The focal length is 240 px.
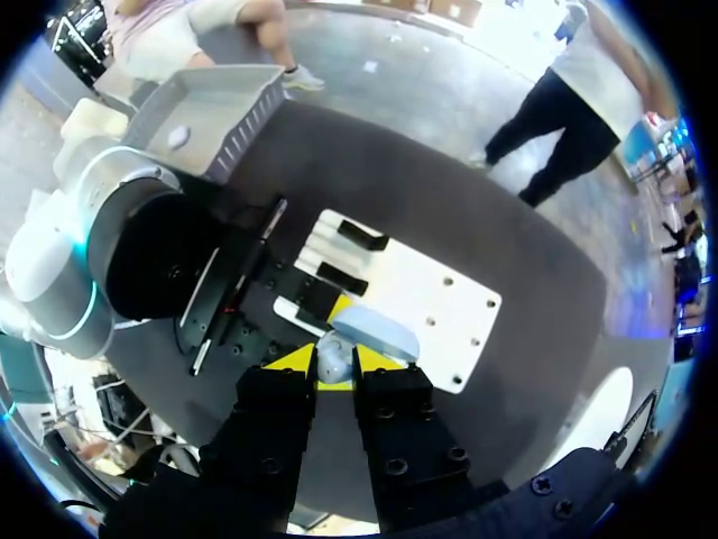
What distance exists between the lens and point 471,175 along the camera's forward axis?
1.093ft

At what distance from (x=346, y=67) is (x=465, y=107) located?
2.826 ft

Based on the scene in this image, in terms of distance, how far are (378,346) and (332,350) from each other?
22mm

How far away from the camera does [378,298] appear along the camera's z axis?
304 millimetres

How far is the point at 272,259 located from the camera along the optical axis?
0.136 metres

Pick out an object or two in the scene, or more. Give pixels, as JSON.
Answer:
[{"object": "small whitish earbud", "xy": [333, 362]}]

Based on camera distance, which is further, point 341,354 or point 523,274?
point 523,274

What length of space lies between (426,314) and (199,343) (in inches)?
10.51

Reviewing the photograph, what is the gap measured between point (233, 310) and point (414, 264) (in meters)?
0.240

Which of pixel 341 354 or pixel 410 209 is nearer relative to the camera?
pixel 341 354

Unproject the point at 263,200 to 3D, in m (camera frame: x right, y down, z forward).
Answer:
(-0.122, -0.092, 0.332)

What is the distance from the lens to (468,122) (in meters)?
1.155

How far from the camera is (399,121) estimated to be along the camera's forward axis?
1.163m

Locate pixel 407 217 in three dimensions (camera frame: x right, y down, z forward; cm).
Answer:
(8.8, -6.3, 32.3)

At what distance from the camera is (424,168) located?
1.100ft

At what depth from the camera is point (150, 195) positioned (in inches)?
2.78

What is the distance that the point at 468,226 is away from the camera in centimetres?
32.0

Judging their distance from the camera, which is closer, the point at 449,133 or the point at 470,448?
the point at 470,448
